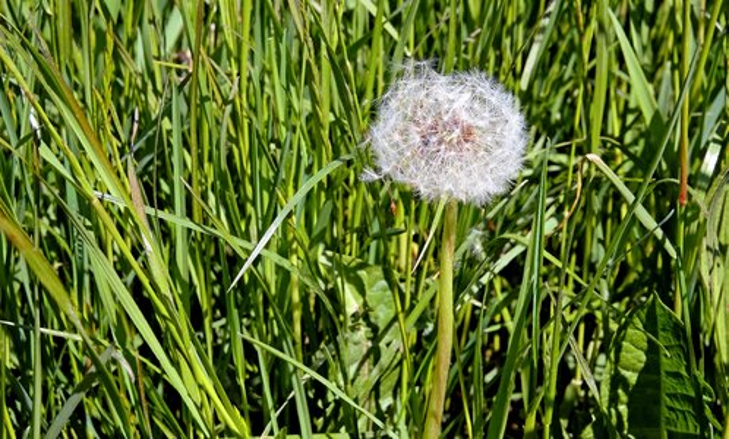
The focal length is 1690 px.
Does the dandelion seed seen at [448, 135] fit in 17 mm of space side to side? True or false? false
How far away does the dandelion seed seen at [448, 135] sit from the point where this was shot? Maybe 18.2 in.
